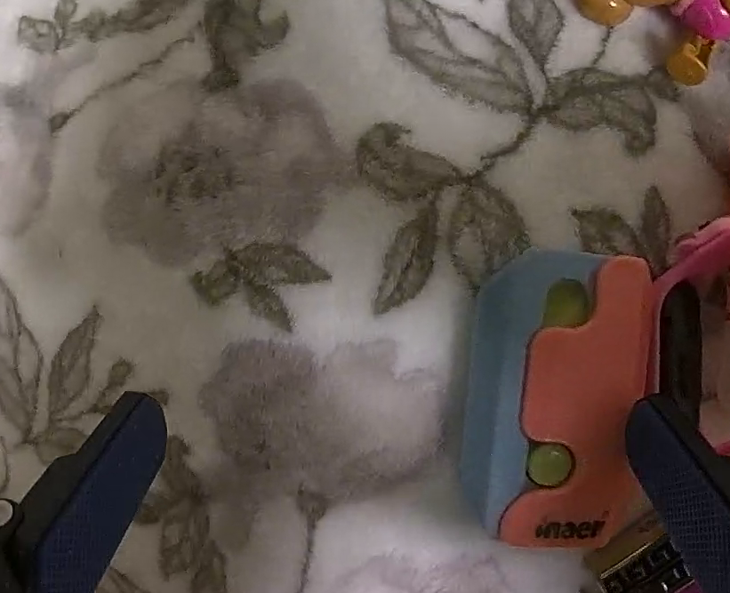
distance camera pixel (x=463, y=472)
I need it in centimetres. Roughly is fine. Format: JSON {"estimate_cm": 12}
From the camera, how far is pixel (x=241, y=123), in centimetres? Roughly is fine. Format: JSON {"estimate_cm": 15}
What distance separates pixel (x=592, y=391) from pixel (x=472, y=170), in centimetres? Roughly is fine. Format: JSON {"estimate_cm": 6}
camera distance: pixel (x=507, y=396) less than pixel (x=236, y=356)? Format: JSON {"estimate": true}
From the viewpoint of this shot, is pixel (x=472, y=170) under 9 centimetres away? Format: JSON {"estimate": false}
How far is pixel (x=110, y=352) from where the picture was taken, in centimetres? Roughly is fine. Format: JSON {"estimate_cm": 15}
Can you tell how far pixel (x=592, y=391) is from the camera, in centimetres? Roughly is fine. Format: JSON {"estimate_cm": 11}
